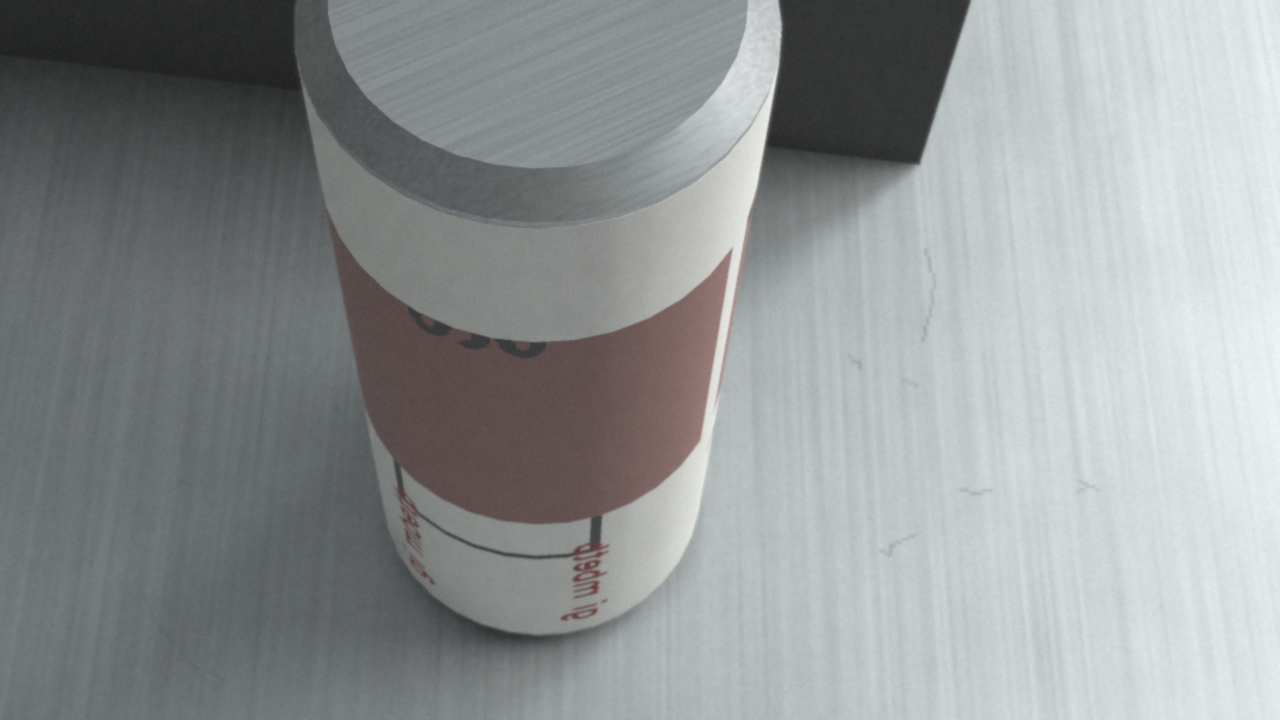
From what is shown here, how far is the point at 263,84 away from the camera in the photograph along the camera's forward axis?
0.357 meters

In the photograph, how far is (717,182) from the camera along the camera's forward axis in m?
0.202

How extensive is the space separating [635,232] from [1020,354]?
0.155 meters

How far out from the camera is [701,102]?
197 mm

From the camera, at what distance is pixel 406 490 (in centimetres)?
27.4

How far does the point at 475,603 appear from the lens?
0.297 metres

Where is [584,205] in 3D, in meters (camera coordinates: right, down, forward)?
(-0.006, -0.016, 0.194)

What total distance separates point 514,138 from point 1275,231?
206 millimetres

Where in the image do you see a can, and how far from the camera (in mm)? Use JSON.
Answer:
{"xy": [539, 276], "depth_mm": 203}

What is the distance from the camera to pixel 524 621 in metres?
0.299

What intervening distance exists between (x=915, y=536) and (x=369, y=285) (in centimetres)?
13.1

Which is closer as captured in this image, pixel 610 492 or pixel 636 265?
pixel 636 265

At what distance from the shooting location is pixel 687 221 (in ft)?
0.670

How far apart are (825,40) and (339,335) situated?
0.326 feet

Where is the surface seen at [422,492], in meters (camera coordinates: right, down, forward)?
(-0.031, 0.019, 0.268)

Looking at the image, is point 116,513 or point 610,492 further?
point 116,513

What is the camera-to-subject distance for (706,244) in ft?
0.700

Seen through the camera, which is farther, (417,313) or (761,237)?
(761,237)
